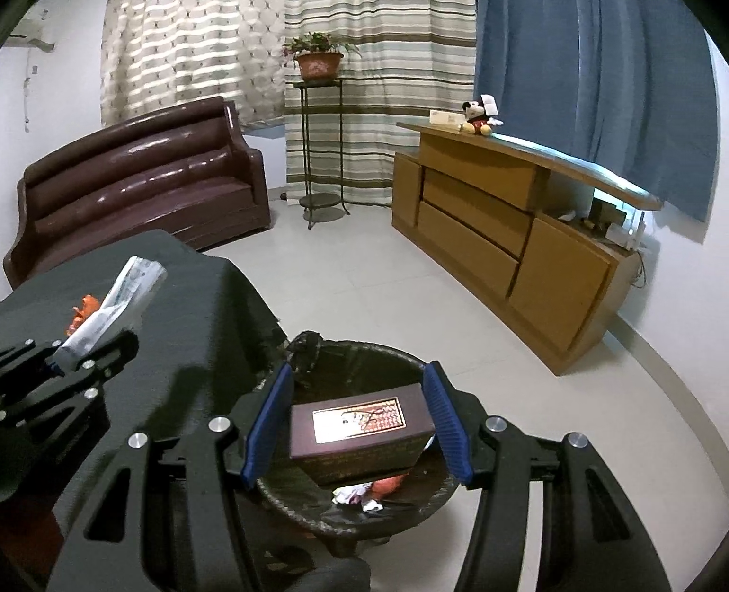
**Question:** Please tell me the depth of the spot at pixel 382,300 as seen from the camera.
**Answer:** Its depth is about 1.165 m.

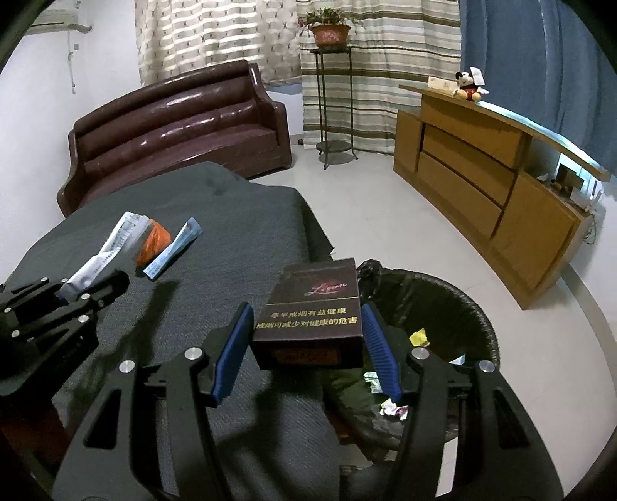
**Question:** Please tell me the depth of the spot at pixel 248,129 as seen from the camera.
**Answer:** Its depth is about 1.569 m.

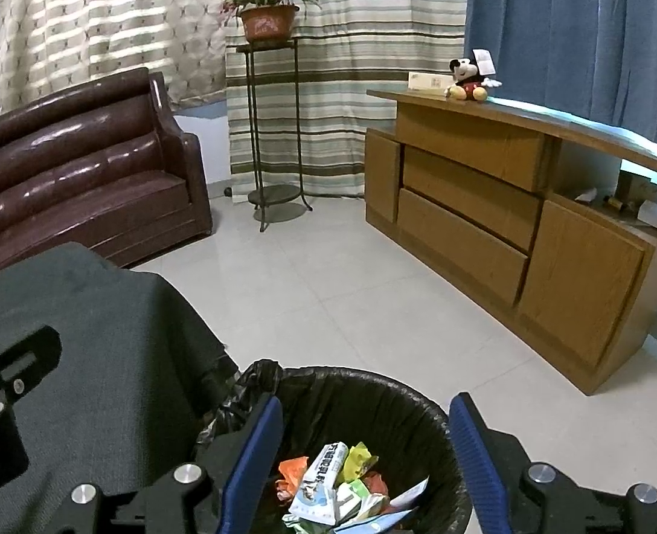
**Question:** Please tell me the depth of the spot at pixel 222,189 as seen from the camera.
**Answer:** Its depth is about 2.209 m.

